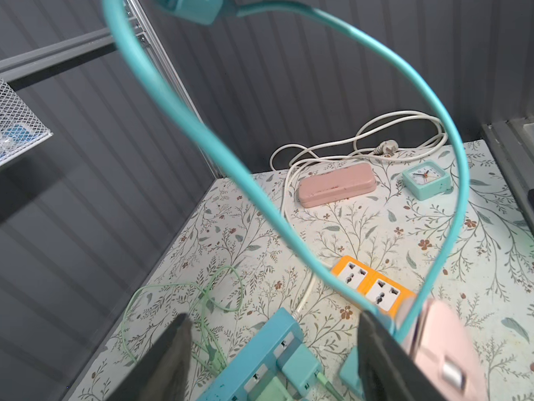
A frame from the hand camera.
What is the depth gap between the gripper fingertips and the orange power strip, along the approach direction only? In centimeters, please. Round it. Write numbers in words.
twenty centimetres
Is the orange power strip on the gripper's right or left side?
right
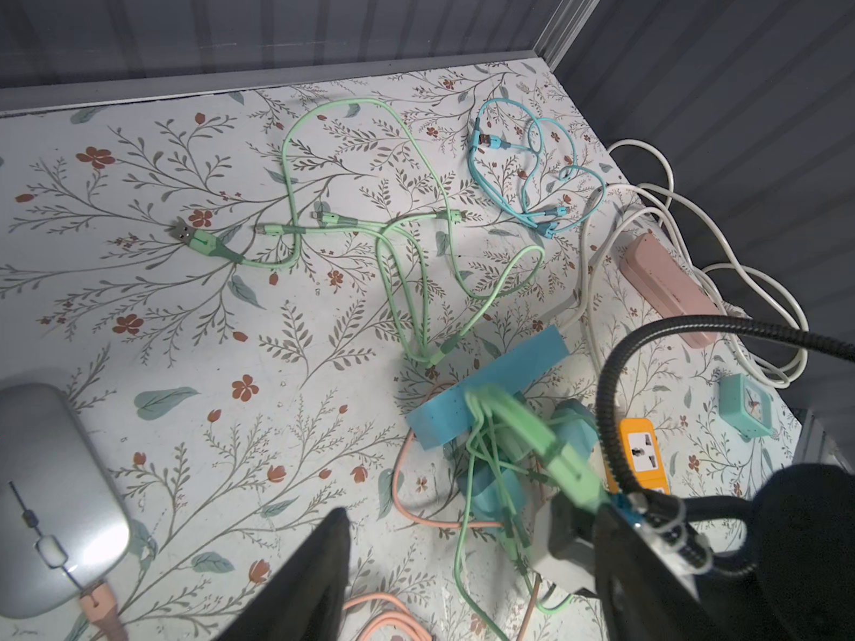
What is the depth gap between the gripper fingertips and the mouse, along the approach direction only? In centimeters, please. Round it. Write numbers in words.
five centimetres
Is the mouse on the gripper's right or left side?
left
